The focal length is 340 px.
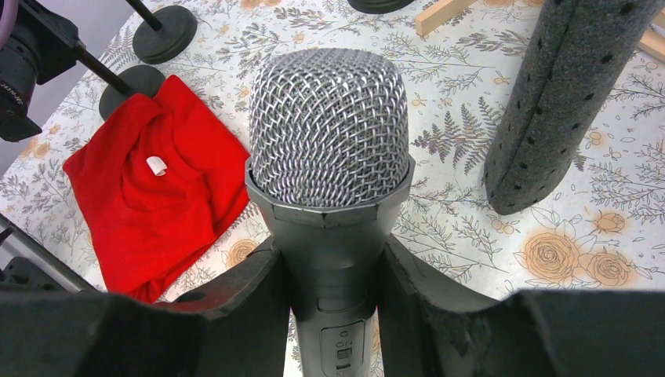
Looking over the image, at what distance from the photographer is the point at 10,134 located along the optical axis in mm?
295

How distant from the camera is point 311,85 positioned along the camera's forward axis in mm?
81

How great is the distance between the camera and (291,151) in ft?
0.283

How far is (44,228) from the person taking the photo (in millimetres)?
459

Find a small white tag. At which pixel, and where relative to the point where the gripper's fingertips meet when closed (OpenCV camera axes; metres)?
(155, 165), offset (-0.218, -0.051, 0.260)

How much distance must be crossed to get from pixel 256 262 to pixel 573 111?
16.2 centimetres

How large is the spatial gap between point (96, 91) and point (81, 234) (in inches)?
9.99

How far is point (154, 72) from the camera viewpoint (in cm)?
50.5

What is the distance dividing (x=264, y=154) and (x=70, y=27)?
1.557 feet

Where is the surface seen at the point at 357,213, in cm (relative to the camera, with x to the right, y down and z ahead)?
(0.6, 0.5, 8.9)

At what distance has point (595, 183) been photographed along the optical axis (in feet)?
0.967

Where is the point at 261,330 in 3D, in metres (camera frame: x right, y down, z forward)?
(-0.017, 0.032, 0.080)

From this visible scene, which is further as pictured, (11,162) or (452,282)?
(11,162)

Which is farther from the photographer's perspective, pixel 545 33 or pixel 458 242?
pixel 458 242

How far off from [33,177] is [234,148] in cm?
35.6

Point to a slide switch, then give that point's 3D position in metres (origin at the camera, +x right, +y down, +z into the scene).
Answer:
(343,356), at (0.003, 0.065, 0.133)

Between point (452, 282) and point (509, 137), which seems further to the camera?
point (509, 137)

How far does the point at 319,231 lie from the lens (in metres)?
0.093

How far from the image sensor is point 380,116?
0.085 meters
